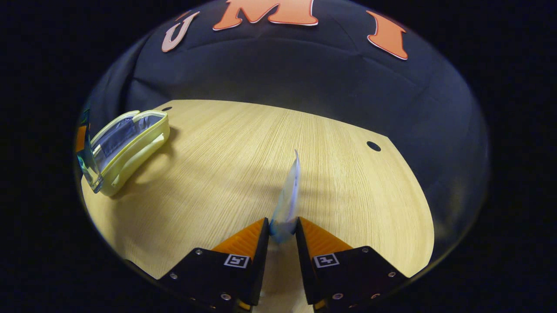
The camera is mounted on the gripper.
Find the distance between the wooden table at (243, 164) and the camera. Roughly is fine. about 252 mm
I'm wondering how far the spot at pixel (330, 120) is from the spot at pixel (242, 103). Roughly is fine. about 345 mm
Guess how far the spot at pixel (330, 120) is from the lens. Roughly is fine. about 461 mm
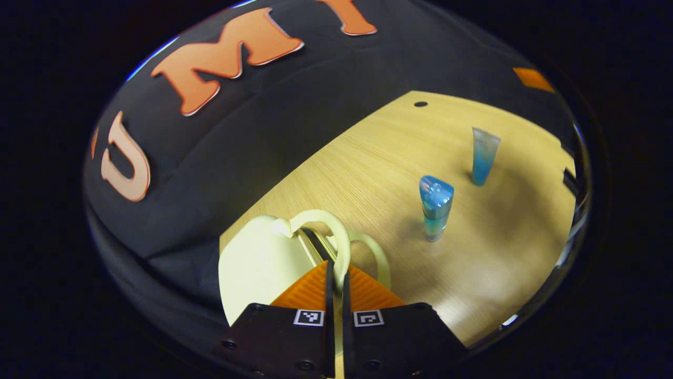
Find the distance between the spot at pixel (469, 125) and the camera. Roughly is fine. about 293 mm
I'm wondering how far the spot at pixel (263, 183) is from the spot at pixel (469, 125). Roughly is fine. about 666 mm
Guess how far the spot at pixel (198, 184) is from the lens. Roughly is fine. about 412 mm
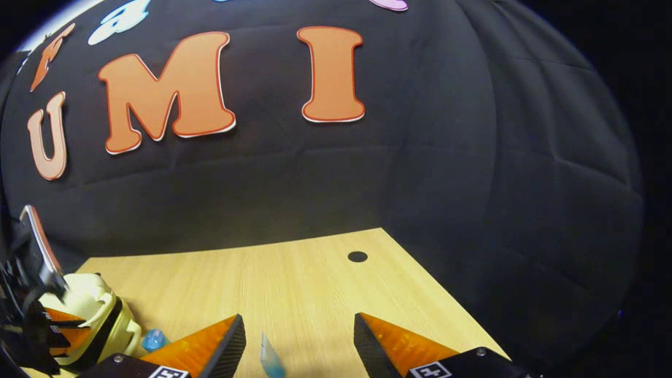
Find the distance between the bottle at (153, 340) and the camera. Roughly is fine. about 165 mm
I'm wondering how far the bottle at (153, 340) is from the table at (299, 274). Roughly is fine. about 370 mm
Guess how far the table at (299, 274) is from the lens. Roughly is fine. about 507 mm
